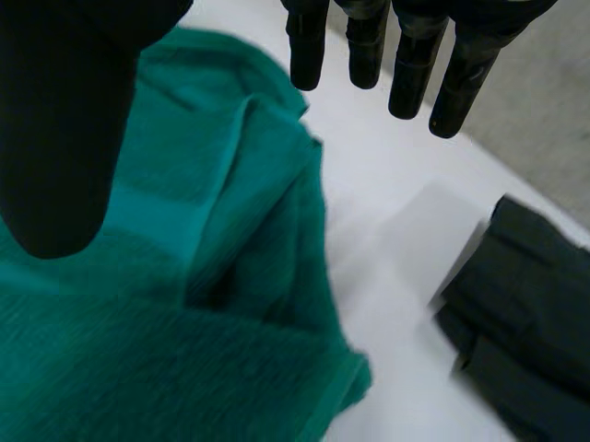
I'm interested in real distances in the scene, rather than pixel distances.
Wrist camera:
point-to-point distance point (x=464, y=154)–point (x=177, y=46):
17.8 inches
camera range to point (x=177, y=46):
12.6 inches
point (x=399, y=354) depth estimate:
10.3 inches
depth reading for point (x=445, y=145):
22.0 inches
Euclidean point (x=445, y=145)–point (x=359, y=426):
18.2 inches
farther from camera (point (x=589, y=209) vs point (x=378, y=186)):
Point (x=589, y=209)
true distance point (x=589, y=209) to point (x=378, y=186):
16.5 inches
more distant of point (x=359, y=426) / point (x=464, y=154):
Point (x=464, y=154)
